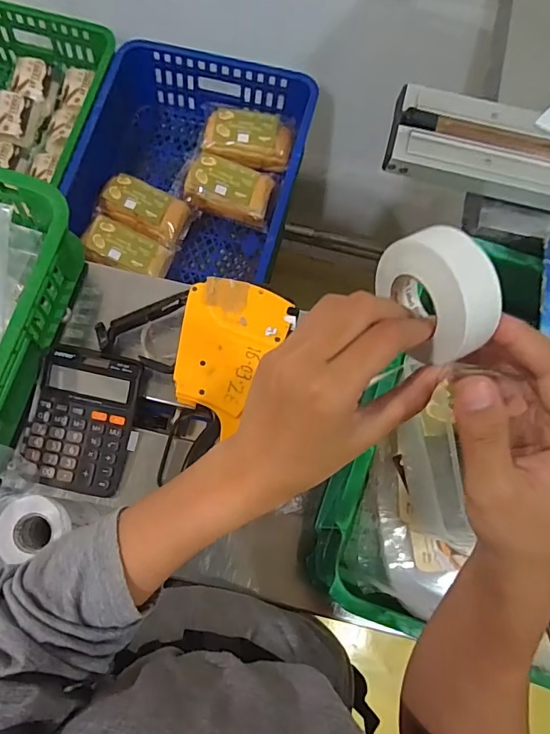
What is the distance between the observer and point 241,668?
29.8 centimetres

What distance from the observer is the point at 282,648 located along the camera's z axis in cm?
37.2

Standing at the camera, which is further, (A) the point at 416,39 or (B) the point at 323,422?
(A) the point at 416,39

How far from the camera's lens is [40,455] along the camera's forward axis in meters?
0.464

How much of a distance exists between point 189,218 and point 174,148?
0.719 ft

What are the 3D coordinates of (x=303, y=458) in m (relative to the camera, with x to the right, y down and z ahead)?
(0.011, 0.048, 0.223)

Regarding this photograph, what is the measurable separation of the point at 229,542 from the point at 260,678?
201 millimetres

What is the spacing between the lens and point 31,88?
3.399ft

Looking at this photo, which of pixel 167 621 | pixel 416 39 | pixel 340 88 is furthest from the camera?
pixel 340 88

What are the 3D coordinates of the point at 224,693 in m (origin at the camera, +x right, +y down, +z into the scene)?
(-0.034, 0.214, 0.260)

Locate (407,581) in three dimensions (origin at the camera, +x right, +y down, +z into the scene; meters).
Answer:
(0.133, 0.231, 0.472)

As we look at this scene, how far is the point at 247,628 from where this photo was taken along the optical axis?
374mm

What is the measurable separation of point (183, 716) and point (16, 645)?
10.5 centimetres

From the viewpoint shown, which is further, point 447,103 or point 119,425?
point 447,103

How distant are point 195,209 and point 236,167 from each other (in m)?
0.115

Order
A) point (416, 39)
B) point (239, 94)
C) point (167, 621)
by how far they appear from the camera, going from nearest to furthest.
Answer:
point (167, 621)
point (239, 94)
point (416, 39)

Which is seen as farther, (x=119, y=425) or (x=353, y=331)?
(x=119, y=425)

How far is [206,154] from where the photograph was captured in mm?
1010

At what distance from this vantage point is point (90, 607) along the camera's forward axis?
233 millimetres

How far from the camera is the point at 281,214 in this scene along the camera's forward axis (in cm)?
91.1

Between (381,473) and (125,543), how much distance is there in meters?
0.331

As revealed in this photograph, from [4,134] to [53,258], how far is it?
743 mm

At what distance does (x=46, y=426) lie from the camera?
1.552 ft
